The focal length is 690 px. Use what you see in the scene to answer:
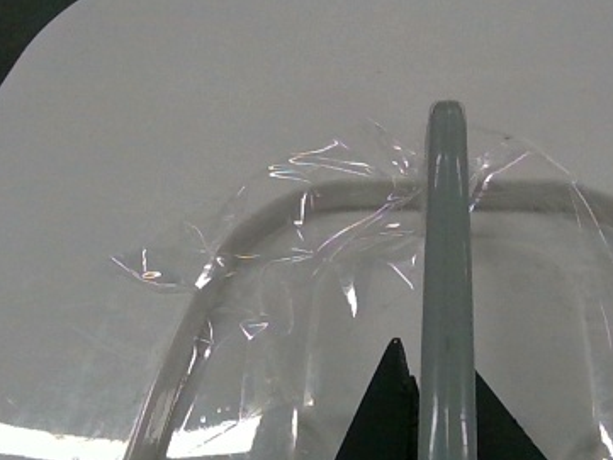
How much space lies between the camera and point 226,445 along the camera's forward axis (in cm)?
11.3

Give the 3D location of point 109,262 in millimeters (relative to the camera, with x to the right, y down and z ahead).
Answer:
(-39, 6, 140)

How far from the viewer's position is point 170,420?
0.382 ft

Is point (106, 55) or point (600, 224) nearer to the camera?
point (600, 224)

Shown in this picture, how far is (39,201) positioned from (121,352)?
4.7 cm

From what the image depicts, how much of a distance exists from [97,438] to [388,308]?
0.054 metres

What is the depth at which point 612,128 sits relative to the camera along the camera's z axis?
14.7cm

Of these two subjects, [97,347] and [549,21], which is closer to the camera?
[97,347]

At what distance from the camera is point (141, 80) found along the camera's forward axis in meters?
0.179

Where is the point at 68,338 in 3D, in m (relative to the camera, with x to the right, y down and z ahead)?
(-0.043, 0.020, 0.129)

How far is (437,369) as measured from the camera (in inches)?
3.01

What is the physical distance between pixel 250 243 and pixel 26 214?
51 millimetres

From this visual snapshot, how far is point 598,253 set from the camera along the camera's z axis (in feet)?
0.418

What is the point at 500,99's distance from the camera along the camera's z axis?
0.158 meters

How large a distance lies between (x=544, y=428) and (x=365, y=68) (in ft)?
0.325

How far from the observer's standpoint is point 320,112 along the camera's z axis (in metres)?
0.162

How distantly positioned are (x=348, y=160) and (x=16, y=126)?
84mm

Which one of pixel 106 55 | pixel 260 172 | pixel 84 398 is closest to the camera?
pixel 84 398

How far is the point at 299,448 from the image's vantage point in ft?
0.366

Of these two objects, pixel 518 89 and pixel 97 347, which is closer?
pixel 97 347

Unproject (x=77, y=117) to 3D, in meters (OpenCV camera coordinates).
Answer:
(-0.056, -0.028, 0.173)

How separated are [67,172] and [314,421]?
8.5 centimetres

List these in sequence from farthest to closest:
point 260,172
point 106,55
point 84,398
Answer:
1. point 106,55
2. point 260,172
3. point 84,398
